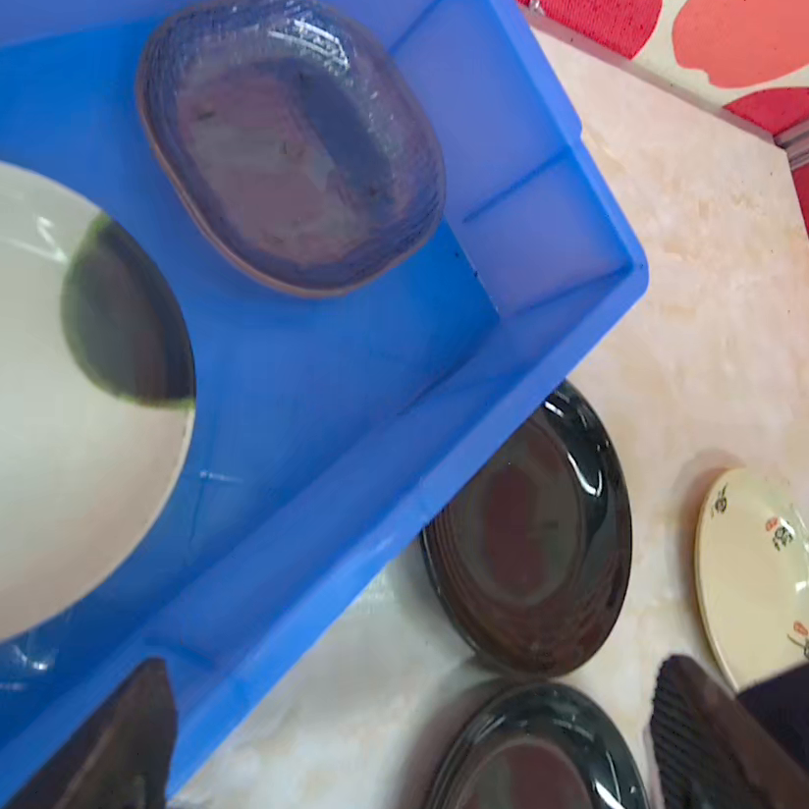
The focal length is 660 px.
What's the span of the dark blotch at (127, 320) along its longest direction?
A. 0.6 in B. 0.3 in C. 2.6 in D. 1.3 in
C
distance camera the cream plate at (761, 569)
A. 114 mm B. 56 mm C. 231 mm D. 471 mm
D
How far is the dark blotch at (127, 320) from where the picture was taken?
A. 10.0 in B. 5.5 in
A
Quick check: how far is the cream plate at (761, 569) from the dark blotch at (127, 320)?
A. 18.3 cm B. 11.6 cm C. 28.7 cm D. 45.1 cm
D
